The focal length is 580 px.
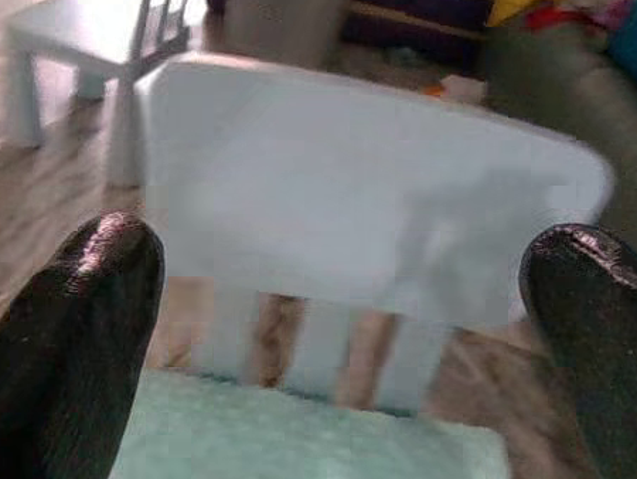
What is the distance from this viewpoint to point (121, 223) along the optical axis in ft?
0.315

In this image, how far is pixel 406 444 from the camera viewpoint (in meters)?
0.524

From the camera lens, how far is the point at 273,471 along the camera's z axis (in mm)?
470

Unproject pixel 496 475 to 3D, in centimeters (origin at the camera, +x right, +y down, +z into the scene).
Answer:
(16.0, 21.2, 53.4)

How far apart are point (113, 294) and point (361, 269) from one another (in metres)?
0.411

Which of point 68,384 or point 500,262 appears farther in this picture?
point 500,262

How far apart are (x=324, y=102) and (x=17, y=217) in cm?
86.4

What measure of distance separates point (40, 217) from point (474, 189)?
901 millimetres

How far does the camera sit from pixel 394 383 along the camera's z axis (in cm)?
56.6

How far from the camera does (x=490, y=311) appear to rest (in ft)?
1.687

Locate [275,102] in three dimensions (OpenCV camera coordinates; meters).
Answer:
(-0.031, -0.099, 0.416)

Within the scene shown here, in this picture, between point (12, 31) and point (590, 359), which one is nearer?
point (590, 359)

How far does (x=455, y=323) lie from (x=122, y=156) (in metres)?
0.849

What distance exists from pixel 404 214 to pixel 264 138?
0.127 metres

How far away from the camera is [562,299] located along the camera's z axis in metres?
0.093

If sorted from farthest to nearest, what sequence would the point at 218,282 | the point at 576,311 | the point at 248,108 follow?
the point at 218,282 → the point at 248,108 → the point at 576,311

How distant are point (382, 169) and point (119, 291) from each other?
0.374 metres

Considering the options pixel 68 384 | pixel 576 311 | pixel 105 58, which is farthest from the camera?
pixel 105 58

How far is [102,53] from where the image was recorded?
1.038 meters

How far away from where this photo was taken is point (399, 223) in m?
0.467

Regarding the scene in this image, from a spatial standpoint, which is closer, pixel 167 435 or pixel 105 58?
pixel 167 435

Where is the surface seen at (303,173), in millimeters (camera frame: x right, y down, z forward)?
(-11, -50, 443)

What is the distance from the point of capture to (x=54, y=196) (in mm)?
1130
